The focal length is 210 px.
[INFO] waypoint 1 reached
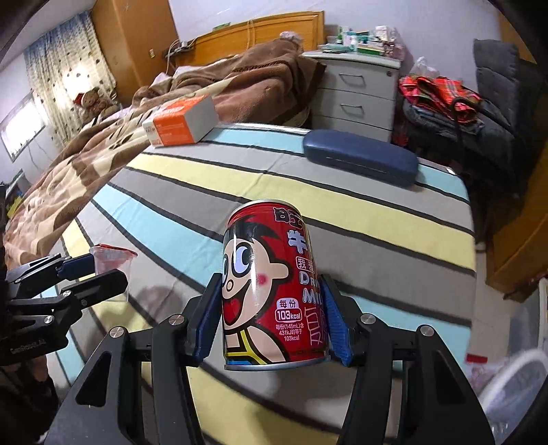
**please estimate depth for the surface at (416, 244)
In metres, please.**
0.155

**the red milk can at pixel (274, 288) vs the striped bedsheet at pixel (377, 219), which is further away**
striped bedsheet

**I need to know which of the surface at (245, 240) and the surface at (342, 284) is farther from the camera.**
surface at (342, 284)

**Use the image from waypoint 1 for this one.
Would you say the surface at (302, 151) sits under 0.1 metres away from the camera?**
no

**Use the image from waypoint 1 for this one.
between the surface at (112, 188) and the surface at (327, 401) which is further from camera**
surface at (112, 188)

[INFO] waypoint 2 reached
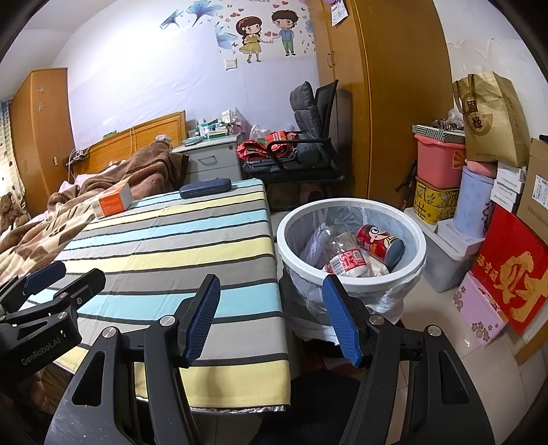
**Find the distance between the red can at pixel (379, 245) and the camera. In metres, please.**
0.313

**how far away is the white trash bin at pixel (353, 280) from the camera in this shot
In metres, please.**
0.214

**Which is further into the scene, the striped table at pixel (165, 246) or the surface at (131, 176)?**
surface at (131, 176)

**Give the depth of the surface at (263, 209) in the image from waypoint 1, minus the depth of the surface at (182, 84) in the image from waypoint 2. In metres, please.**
-1.154

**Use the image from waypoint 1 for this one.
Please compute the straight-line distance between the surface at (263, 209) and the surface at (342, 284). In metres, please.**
0.088

